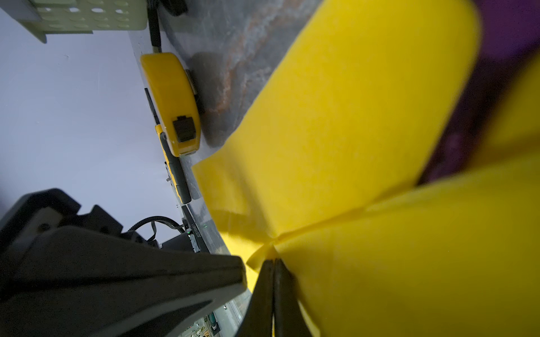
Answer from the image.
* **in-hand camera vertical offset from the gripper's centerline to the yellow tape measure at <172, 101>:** 2.7 inches up
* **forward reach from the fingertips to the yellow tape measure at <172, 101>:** 2.0 inches
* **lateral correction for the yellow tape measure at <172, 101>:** left
